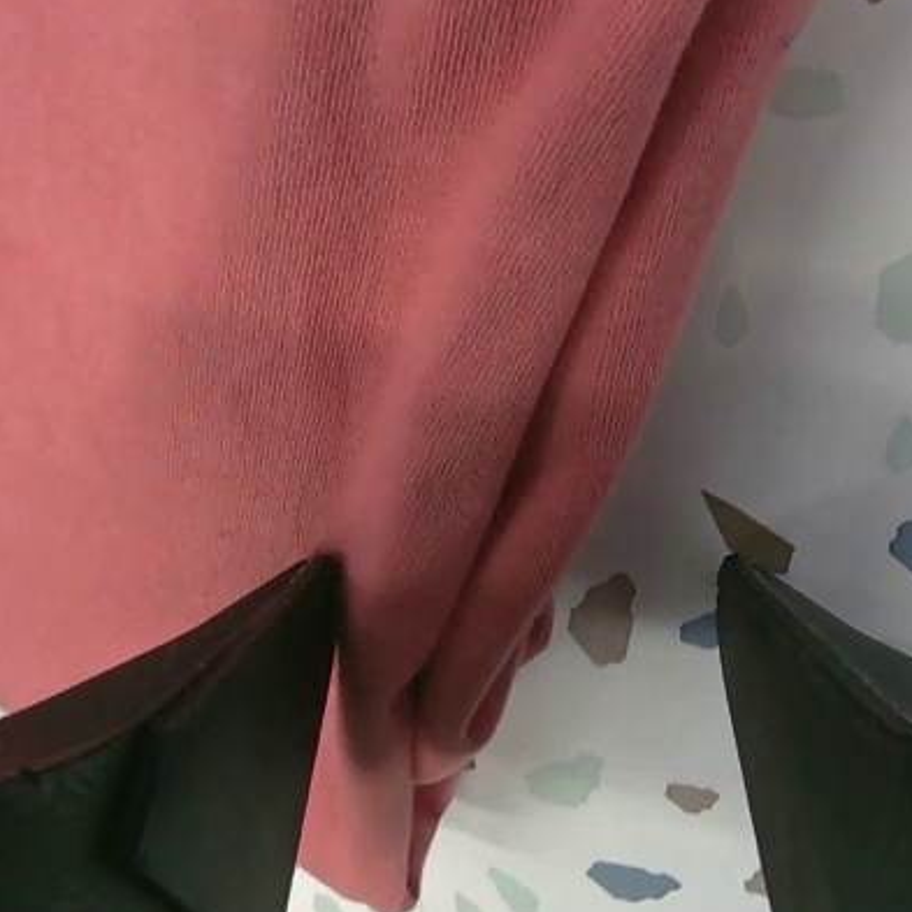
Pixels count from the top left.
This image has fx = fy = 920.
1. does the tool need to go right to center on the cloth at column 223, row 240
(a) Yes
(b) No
(b) No
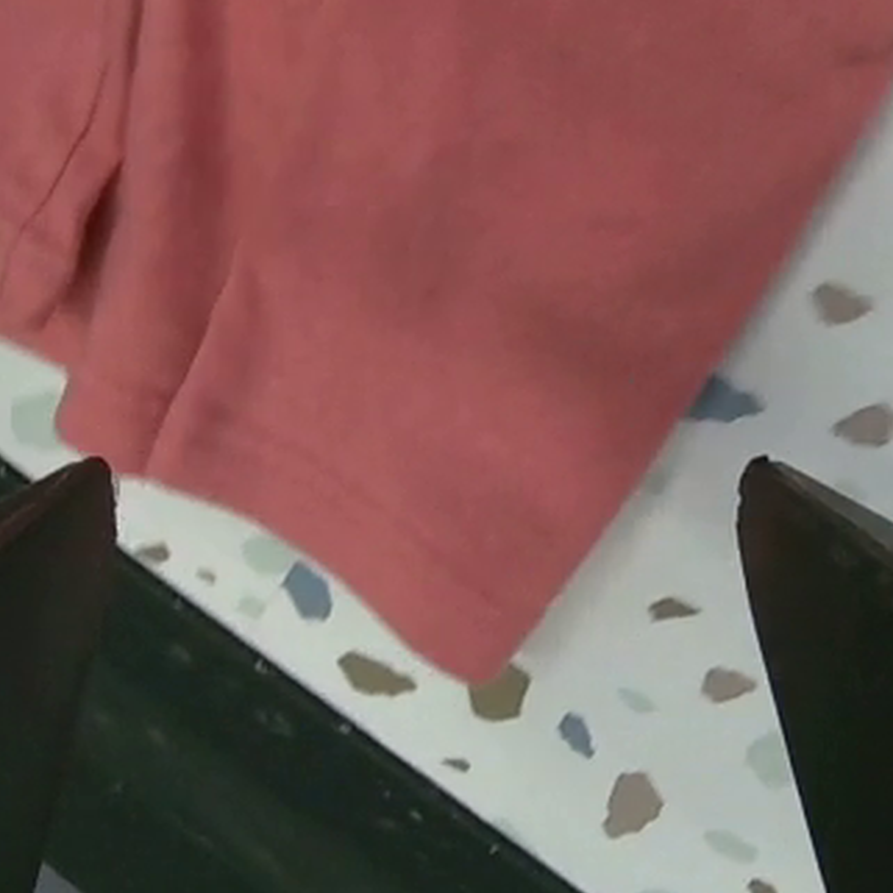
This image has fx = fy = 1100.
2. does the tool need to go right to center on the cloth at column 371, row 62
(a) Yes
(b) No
(b) No
